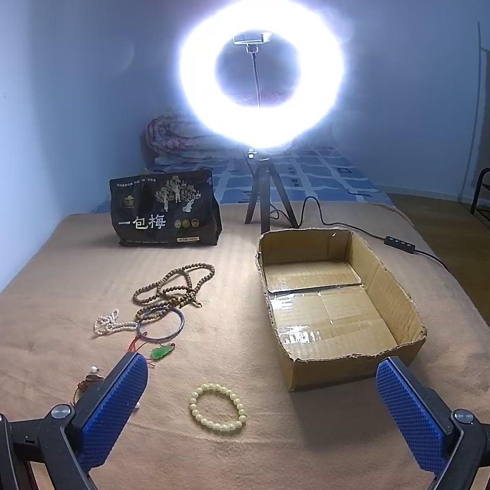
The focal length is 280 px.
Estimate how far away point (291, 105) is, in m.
0.42
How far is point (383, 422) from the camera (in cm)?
25.0
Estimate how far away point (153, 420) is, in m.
0.26
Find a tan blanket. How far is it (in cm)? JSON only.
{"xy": [321, 467], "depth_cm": 21.8}
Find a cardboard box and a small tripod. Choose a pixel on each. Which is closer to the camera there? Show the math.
Cardboard box: pixel (341, 313), depth ≈ 38.6 cm
Small tripod: pixel (266, 171), depth ≈ 51.5 cm
Depths: 38.6 < 51.5
Closer: cardboard box
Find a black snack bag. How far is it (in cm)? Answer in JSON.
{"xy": [173, 207], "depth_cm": 53.7}
